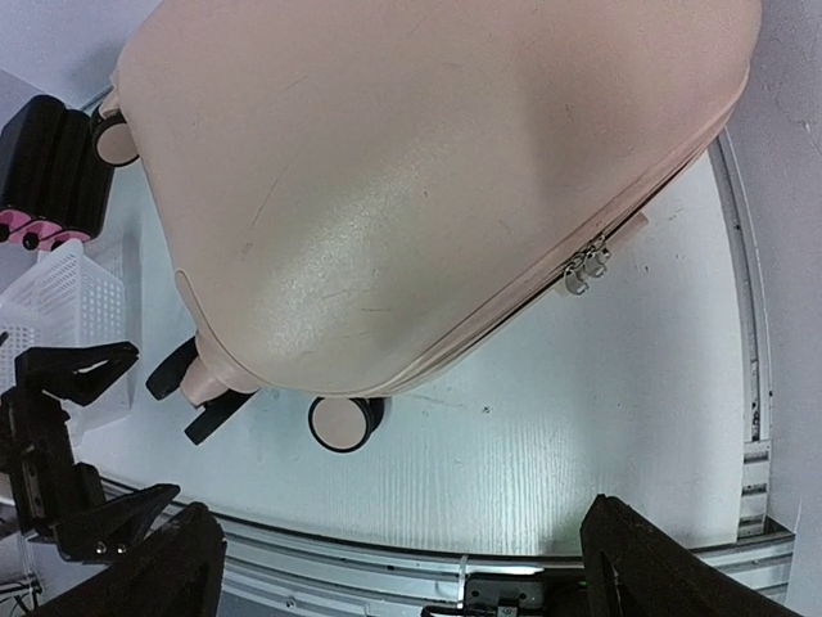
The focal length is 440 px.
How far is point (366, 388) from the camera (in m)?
0.165
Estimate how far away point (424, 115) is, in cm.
15.5
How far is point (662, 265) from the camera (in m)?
0.320
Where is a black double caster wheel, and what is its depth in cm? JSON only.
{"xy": [343, 423], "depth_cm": 35.4}
